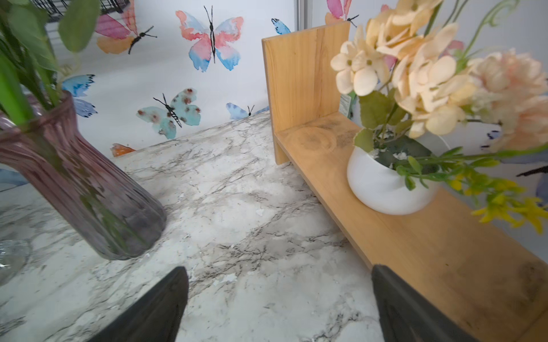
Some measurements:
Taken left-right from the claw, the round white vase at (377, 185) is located 10.8 centimetres to the right.
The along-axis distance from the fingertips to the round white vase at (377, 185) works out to 11.6 centimetres.
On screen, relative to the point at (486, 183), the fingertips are lower.
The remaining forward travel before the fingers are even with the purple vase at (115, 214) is 14.0 centimetres.
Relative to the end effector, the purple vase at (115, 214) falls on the left.
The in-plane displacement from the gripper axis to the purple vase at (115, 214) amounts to 21.7 centimetres to the left and 7.7 centimetres down.
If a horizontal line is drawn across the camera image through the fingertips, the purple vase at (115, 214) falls above it.
